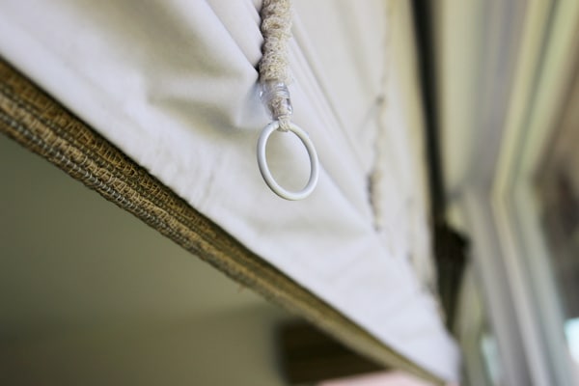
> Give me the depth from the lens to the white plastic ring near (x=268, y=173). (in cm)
19.0 cm
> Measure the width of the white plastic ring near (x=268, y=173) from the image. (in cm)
1.9 cm
